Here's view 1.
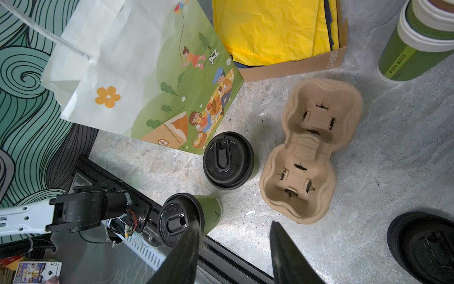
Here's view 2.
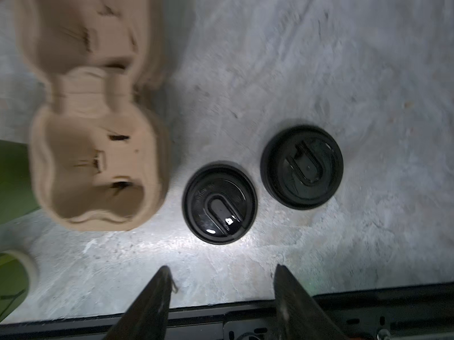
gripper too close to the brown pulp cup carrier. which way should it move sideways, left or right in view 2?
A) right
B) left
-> A
